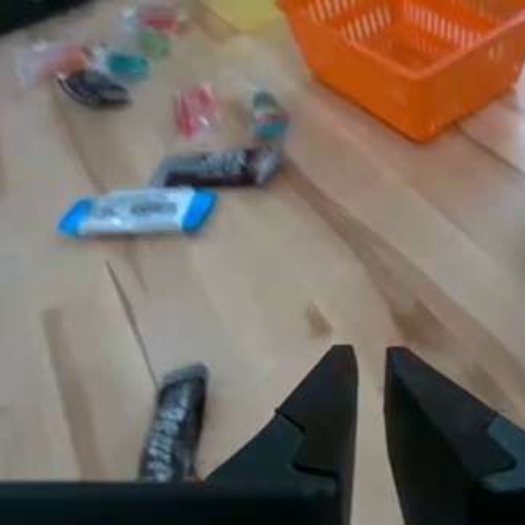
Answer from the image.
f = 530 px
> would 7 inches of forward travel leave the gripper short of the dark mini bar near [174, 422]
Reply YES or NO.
NO
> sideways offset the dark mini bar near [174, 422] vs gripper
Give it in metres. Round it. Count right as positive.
-0.08
